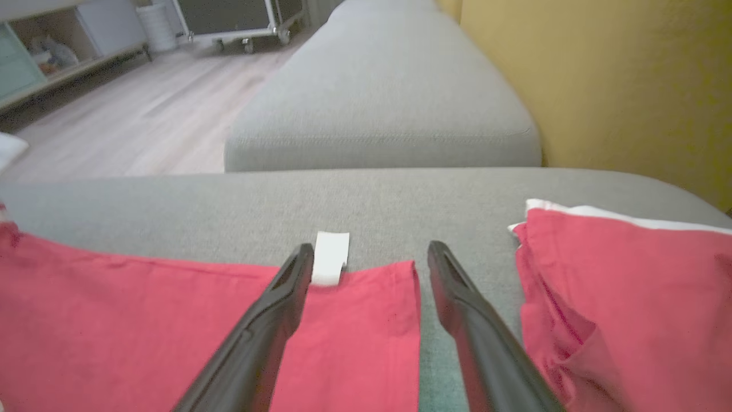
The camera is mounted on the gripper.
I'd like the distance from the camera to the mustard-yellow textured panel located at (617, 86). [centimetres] 34.9 cm.
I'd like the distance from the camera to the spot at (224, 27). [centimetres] 205.9 cm.
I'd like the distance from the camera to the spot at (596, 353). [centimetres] 11.0 cm.
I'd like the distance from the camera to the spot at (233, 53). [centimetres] 225.2 cm.
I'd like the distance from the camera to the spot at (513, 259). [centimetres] 20.5 cm.
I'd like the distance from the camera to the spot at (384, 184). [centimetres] 29.3 cm.
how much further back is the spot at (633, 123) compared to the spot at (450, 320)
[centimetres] 27.3 cm.
